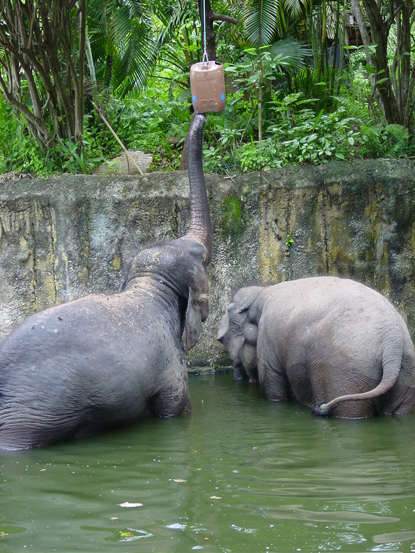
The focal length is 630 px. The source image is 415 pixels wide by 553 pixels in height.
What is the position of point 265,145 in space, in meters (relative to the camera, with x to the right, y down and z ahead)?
(0.74, -1.67, 8.09)

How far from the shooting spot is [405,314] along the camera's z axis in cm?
753

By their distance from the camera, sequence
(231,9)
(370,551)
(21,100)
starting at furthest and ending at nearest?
1. (231,9)
2. (21,100)
3. (370,551)

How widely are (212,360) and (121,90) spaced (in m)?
4.87

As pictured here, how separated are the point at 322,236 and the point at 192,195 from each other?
219 centimetres

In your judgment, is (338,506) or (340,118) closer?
(338,506)

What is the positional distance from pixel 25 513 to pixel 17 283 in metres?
4.73

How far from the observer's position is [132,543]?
2.75m

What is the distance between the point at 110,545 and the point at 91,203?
533 cm

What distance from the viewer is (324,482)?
3.56 metres

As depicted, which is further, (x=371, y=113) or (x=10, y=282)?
(x=371, y=113)

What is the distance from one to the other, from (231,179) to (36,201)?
7.75ft

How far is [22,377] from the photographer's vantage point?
14.7 feet

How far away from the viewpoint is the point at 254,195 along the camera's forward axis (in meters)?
7.67

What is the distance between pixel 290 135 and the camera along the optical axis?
8430 mm

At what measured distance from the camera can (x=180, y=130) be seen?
30.9 ft

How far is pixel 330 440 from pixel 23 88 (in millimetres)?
7126

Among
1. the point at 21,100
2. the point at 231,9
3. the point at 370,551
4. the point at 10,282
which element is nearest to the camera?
the point at 370,551

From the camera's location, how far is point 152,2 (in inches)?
379

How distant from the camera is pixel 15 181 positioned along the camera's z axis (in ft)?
25.3

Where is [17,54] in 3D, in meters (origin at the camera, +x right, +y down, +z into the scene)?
(-2.42, -2.83, 8.09)

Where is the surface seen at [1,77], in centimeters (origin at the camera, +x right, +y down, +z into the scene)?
(-272, -263, 838)

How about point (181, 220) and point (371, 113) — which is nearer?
point (181, 220)
